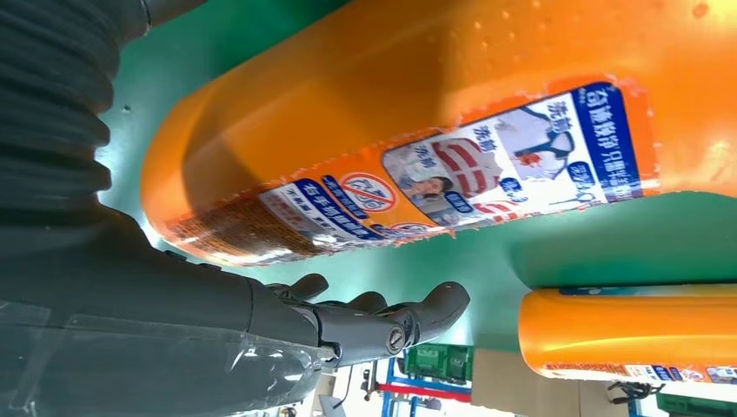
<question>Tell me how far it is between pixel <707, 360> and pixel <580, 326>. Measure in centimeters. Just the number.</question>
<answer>7.5</answer>
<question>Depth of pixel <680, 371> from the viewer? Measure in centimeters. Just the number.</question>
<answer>26.1</answer>
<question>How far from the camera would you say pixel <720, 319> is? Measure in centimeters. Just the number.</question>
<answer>24.3</answer>
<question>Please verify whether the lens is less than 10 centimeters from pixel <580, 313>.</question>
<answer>nope</answer>
